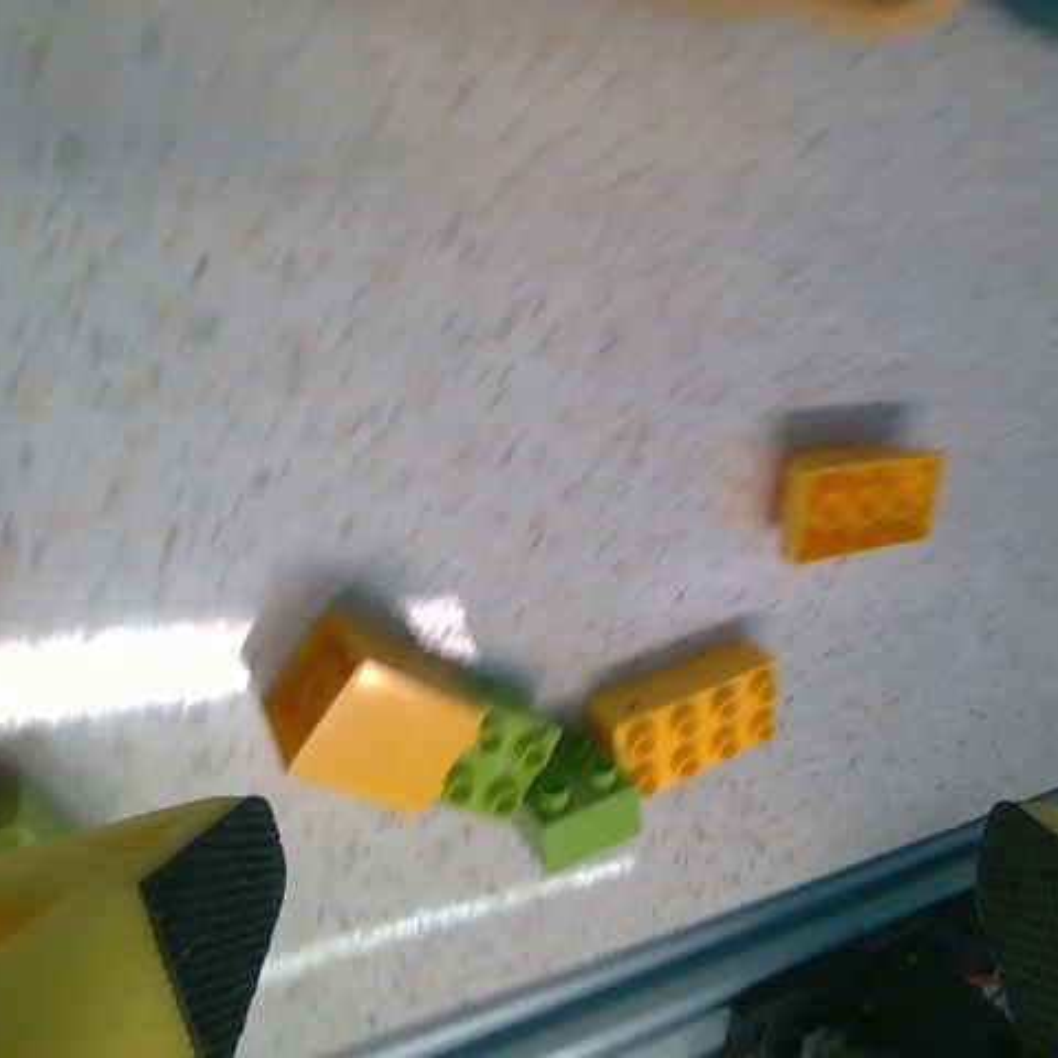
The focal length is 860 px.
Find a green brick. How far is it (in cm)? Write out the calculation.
Position in the image: (580, 810)
Opposite edges: (523, 832), (621, 772)
Size in pixels = √((621 − 523)² + (832 − 772)²) = 115 px
Actual size ≈ 3.3 cm
Depth = focal length × actual size ÷ size in pixels = 860 × 3.3 ÷ 115 = 24.7 cm
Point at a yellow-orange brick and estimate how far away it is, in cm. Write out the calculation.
Position in the image: (684, 717)
Opposite edges: (672, 667), (715, 764)
Size in pixels = √((715 − 672)² + (764 − 667)²) = 106 px
Actual size ≈ 3.6 cm
Depth = focal length × actual size ÷ size in pixels = 860 × 3.6 ÷ 106 = 29.2 cm
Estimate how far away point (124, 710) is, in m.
0.201
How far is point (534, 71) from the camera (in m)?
0.201
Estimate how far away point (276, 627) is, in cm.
21.4
